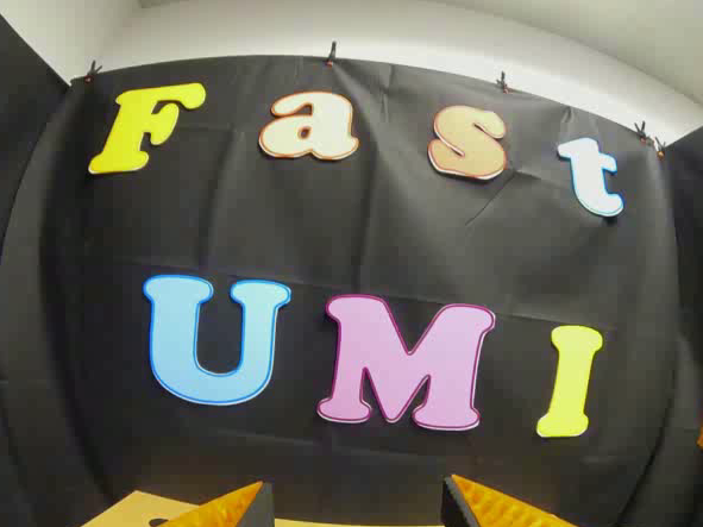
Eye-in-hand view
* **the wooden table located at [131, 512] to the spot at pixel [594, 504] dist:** 122.8 cm
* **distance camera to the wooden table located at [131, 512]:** 59.7 cm
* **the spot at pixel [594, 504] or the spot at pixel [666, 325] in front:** the spot at pixel [594, 504]
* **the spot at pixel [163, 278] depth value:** 80.6 cm
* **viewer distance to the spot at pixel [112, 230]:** 82.9 cm
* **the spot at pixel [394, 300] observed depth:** 80.7 cm
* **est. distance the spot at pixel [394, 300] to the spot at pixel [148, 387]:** 61.6 cm
